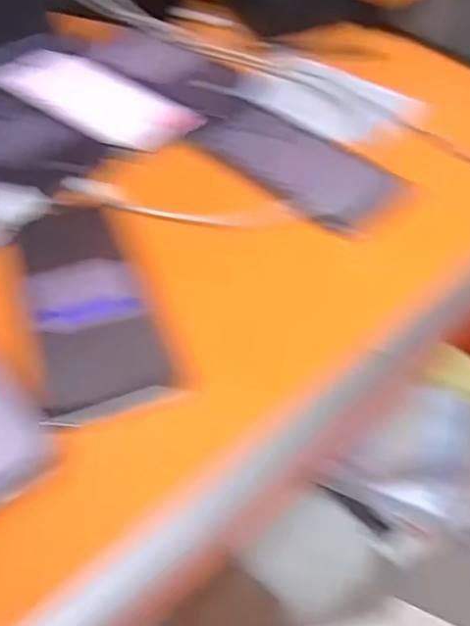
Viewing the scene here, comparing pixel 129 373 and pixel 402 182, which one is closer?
pixel 129 373

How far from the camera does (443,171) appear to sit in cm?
45.0

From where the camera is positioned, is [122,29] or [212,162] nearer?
[212,162]

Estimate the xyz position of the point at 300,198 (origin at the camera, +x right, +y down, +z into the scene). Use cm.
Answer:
(4.7, -8.2, 44.3)

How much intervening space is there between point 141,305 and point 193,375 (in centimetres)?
5.6

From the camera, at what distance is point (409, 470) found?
2.832 feet

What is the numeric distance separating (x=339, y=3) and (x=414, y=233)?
363 millimetres

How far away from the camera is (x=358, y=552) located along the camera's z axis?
907 millimetres

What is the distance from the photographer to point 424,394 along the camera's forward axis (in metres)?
0.860

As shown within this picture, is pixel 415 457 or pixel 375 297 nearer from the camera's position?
pixel 375 297

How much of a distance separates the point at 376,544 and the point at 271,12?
71.8cm

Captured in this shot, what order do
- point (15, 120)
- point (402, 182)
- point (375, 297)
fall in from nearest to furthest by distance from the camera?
point (375, 297), point (402, 182), point (15, 120)

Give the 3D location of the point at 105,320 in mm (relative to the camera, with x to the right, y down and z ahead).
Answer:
(-75, 5, 358)

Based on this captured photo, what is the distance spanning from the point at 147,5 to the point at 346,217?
37.2cm

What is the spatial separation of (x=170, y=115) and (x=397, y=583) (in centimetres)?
71.5

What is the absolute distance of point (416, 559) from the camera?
869mm

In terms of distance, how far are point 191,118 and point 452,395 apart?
556 mm

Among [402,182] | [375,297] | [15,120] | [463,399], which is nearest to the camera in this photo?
[375,297]

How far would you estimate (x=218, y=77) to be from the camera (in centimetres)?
56.7

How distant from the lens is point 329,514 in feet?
3.057

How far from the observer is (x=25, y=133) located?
1.606 ft

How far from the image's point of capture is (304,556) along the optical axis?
0.922 m

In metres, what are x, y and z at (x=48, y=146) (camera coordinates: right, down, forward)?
(-0.144, -0.129, 0.482)
